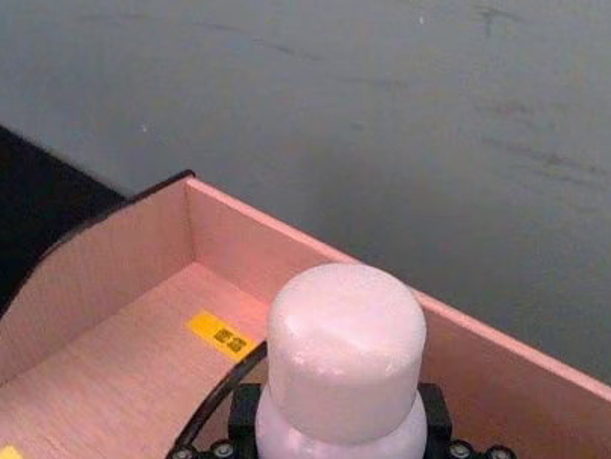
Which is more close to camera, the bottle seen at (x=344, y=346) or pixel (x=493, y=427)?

bottle seen at (x=344, y=346)

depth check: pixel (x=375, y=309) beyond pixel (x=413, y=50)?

No

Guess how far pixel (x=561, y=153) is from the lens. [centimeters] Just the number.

26.7

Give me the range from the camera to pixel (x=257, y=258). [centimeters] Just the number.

29.4

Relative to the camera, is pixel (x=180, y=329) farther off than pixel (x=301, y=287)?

Yes

